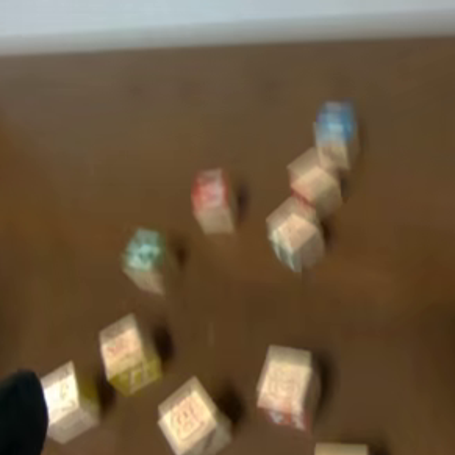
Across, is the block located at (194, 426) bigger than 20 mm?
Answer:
yes
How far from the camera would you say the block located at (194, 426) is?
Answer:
roughly 305 mm
